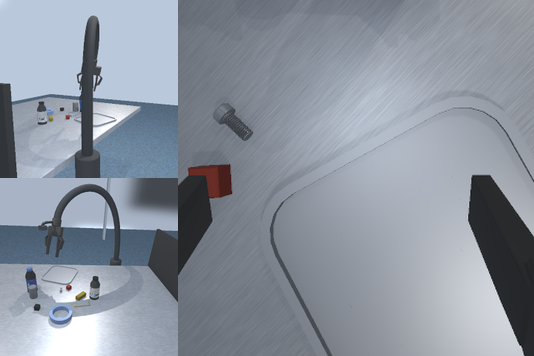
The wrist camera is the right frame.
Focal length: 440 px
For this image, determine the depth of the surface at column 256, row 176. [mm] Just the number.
338
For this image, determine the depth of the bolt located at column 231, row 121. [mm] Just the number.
324
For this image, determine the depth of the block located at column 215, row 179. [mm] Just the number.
319
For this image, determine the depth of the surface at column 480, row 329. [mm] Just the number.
318
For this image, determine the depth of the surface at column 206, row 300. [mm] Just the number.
355
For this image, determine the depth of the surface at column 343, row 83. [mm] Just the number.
320
